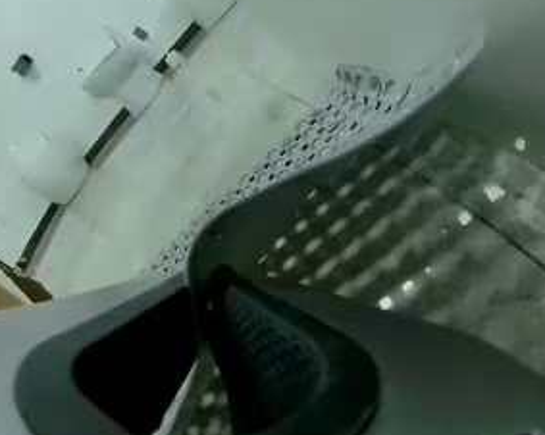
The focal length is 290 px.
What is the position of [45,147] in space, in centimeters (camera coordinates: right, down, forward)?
(-171.1, -43.9, 175.0)

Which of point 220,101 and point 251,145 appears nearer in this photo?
point 251,145

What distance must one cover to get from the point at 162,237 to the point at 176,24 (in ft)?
7.397

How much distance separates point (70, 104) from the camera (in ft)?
6.664

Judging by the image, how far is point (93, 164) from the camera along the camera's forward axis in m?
2.121

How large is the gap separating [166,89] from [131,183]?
2.870 ft

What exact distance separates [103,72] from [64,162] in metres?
0.887

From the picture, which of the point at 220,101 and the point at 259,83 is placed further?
the point at 220,101

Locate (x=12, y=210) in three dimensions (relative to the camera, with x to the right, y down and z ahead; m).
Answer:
(-2.262, 0.097, 2.009)

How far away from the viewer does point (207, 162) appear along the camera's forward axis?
21.98 inches

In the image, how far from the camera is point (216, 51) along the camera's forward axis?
1.079 meters

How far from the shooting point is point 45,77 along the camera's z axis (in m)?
1.807

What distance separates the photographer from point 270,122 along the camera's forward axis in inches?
18.20

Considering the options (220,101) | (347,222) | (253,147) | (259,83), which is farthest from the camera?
(220,101)

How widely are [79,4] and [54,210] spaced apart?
2006 millimetres

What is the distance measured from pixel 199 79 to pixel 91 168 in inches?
64.61

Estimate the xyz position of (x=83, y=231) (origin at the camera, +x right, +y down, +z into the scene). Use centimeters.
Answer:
(-73.6, 9.6, 103.4)

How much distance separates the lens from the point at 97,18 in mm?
1695

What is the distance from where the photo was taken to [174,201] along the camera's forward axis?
1.884ft

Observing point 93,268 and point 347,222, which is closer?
point 347,222

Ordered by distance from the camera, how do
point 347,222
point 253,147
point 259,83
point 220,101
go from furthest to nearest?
point 220,101 → point 259,83 → point 253,147 → point 347,222

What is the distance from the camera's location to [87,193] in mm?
1503

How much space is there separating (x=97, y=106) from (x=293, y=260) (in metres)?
2.629
